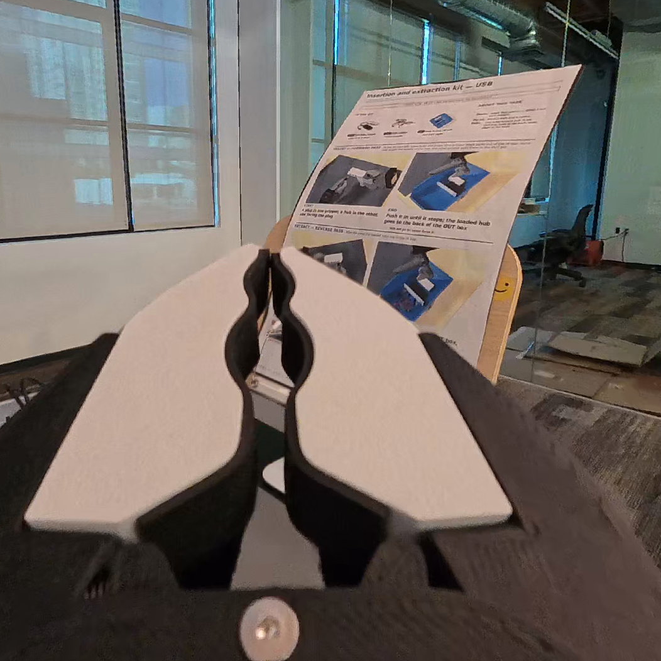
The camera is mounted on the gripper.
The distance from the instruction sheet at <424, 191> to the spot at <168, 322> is 0.50 metres.
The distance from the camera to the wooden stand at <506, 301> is 0.48 metres.
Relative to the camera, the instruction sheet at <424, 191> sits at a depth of 0.56 metres.
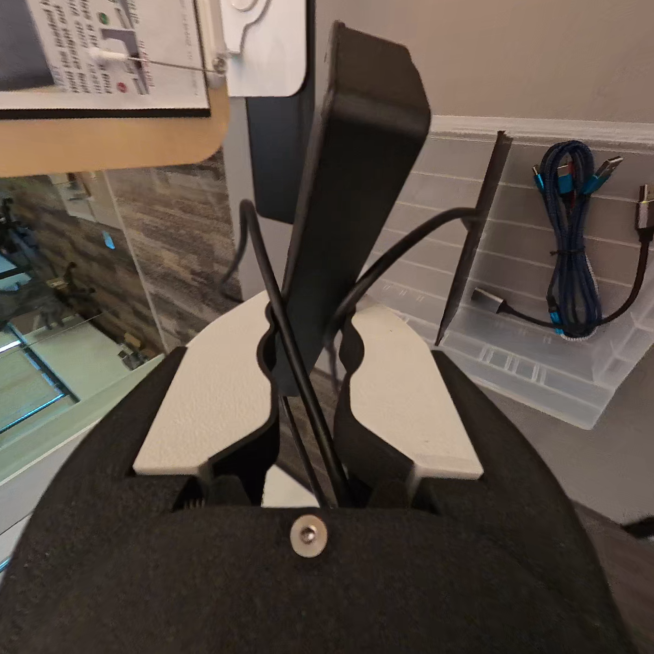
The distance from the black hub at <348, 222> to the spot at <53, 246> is 5.22 metres.
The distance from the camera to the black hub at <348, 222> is 0.09 metres.
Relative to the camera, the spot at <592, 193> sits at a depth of 0.28 metres.
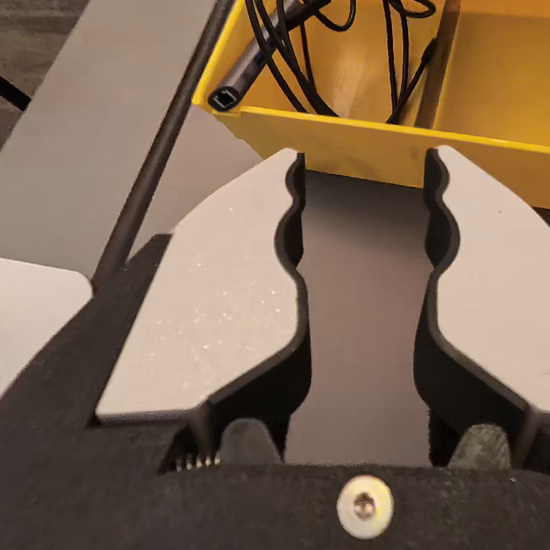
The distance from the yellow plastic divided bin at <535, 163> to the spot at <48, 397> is 0.25 metres.
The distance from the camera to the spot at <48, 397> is 0.08 metres.
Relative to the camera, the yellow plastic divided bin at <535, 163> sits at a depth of 0.23 metres.
